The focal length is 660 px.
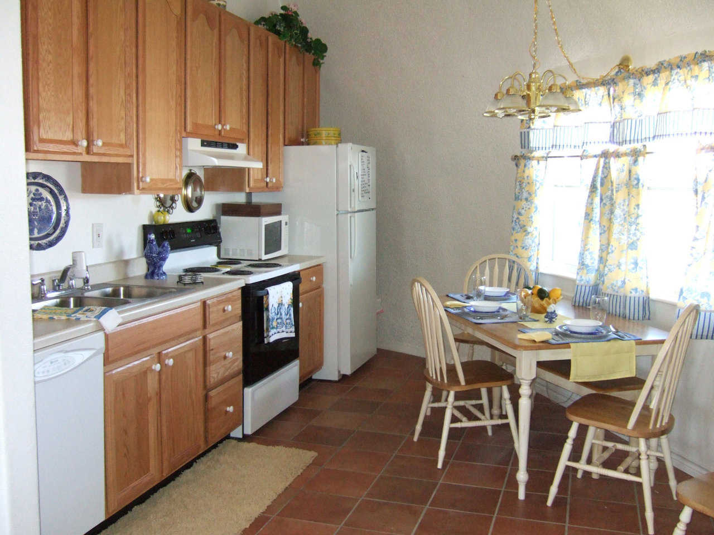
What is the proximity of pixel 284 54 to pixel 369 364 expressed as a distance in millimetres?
2312

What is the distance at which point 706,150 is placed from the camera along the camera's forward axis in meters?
2.96

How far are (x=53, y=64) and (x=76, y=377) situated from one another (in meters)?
1.18

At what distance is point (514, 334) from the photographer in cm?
303

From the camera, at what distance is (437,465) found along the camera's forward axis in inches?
128

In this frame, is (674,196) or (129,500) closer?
(129,500)

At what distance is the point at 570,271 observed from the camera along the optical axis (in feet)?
13.9

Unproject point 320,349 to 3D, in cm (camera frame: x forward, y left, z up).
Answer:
(450, 25, -56)

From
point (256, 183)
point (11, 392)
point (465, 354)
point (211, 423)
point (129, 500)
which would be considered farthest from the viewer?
point (465, 354)

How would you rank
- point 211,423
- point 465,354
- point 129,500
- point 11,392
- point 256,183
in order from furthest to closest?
point 465,354 → point 256,183 → point 211,423 → point 129,500 → point 11,392

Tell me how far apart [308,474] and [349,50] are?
338 centimetres

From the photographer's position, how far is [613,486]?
9.98 ft

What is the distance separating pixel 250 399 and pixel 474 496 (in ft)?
4.24

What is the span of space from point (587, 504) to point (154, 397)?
193cm

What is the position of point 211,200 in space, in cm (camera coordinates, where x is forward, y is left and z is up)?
(425, 94, 43)

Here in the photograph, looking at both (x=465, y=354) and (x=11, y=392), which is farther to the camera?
(x=465, y=354)

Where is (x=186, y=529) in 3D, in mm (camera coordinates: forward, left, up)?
(2631, 683, -1051)

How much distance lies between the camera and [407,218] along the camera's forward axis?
5.16 m

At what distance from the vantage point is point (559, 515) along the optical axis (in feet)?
9.09

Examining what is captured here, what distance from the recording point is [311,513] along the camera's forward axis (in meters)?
2.79

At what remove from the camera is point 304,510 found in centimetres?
281

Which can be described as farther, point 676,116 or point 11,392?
point 676,116

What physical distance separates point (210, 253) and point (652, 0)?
9.54 feet
